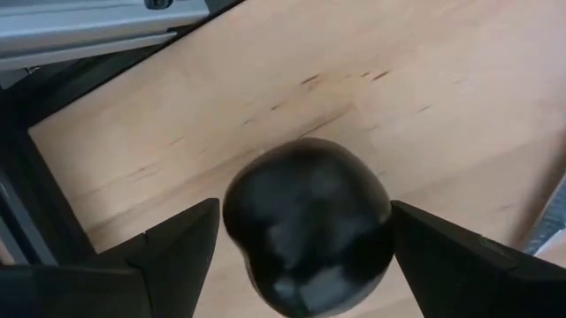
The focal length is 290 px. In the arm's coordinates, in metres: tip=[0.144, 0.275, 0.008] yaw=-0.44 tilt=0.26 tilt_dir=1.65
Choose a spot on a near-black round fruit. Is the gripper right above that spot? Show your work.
Near-black round fruit: pixel (308, 224)
Where the gripper would land: (308, 209)
Error right in the picture ≈ 0.001 m
Error up in the picture ≈ 0.005 m, ignoring height (the point only appears below the landing spot because of the viewpoint)
Picture right, in the arm's axes = (cos(yaw), sin(yaw)) = (cos(-0.44), sin(-0.44)) = (0.905, -0.426)
Picture up, in the arm's axes = (-sin(yaw), cos(yaw)) = (0.426, 0.905)
Move = error right · picture right + error up · picture up = 0.001 · (0.905, -0.426) + 0.005 · (0.426, 0.905) = (0.003, 0.004) m
New position = tip + move = (0.144, 0.275) + (0.003, 0.004) = (0.147, 0.279) m
Distance to move = √(0.003² + 0.004²) = 0.005 m
Lined up (within 0.02 m)? 0.005 < 0.02, so yes
